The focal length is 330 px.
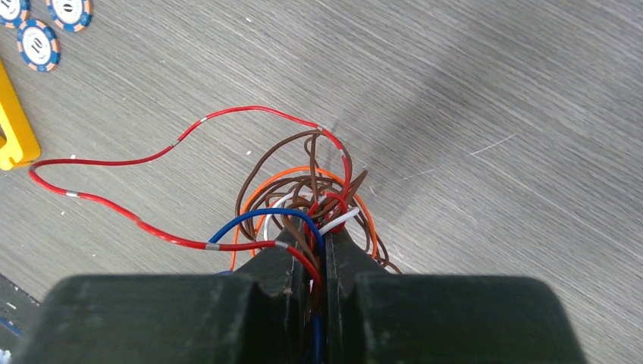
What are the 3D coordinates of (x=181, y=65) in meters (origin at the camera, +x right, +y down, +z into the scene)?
(-0.105, -0.087, 0.242)

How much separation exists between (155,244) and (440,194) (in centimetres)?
24.7

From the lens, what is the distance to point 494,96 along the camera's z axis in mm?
197

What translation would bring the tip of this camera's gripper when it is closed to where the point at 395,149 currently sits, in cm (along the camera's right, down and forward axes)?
(5.1, -4.0, 7.0)

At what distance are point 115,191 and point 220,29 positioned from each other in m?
0.173

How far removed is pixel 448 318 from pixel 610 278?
251mm

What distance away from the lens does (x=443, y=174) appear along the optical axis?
0.217 meters

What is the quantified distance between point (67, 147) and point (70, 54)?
0.081 m

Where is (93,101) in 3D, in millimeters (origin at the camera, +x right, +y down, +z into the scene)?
(-191, -68, 270)

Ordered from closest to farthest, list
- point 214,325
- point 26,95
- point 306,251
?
point 214,325, point 306,251, point 26,95

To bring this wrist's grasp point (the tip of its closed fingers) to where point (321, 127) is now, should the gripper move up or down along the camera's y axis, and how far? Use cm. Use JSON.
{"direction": "up", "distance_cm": 5.5}

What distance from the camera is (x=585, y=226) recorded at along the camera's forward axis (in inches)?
8.02

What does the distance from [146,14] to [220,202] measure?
150 mm

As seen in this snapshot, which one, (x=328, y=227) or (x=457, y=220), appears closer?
(x=328, y=227)

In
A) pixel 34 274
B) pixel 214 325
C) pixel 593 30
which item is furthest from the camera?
pixel 34 274

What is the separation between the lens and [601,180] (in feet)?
0.639

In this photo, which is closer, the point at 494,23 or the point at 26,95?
the point at 494,23

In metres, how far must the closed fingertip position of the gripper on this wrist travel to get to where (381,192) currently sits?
0.092

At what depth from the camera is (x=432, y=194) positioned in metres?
0.222

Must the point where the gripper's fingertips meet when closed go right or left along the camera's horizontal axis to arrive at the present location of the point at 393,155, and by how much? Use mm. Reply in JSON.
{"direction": "right", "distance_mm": 51}

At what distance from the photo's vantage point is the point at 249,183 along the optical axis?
0.824ft

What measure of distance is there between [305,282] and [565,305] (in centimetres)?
22.6

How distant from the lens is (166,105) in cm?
25.4

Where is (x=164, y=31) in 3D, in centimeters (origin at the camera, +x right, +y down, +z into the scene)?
(-11.7, -11.1, 23.8)

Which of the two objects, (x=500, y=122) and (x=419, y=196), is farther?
(x=419, y=196)

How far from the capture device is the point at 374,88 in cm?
21.3

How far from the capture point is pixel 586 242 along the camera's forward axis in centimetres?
20.6
